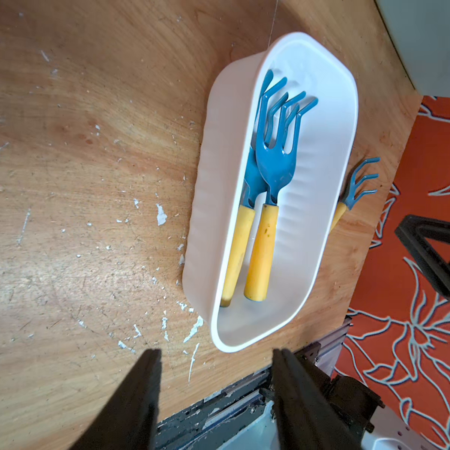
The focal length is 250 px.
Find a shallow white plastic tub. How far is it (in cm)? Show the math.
Pixel: (298, 60)
Edge pixels: (246, 346), (294, 33)
Apparent size = sqrt((294 - 246)**2 + (346 - 33)**2) = 317 px
Physical size ~ 24.0 cm
Depth = focal length * physical size / apparent size = 250 * 24.0 / 317 = 18.9 cm
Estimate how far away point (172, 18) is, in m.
0.177
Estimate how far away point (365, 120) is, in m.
0.423
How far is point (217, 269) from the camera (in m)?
0.189
